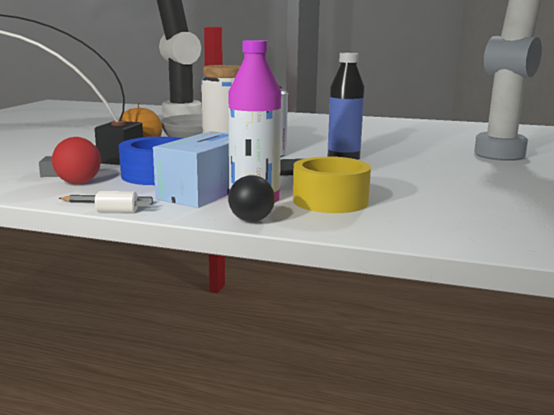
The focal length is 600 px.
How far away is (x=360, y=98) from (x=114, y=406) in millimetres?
1304

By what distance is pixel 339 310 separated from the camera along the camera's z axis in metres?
2.42

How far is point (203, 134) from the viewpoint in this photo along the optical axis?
0.83 metres

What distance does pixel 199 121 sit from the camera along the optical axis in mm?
1157

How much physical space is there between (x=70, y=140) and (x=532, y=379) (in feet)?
5.78

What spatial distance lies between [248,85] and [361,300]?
1911 mm

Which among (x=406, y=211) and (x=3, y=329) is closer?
(x=406, y=211)

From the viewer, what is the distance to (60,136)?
116.0 cm

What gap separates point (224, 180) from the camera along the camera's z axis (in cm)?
78.5

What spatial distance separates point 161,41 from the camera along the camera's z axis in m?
1.35

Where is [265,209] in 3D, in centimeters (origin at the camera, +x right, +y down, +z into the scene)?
(-1.3, 0.2, 67.5)

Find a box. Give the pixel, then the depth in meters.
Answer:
(193, 170), 0.729 meters

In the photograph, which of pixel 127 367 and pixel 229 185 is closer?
pixel 229 185

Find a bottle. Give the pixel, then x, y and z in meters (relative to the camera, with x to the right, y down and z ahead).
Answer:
(346, 109), at (0.111, -0.157, 0.963)

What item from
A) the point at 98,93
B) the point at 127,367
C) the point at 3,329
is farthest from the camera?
the point at 3,329

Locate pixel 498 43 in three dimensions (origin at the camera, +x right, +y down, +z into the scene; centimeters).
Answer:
(35.7, -26.5, 98.0)

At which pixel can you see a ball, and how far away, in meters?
(251, 198), 0.665 meters

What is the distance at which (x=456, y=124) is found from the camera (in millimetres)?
1329

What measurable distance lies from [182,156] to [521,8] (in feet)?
1.99

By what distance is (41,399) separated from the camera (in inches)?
71.64
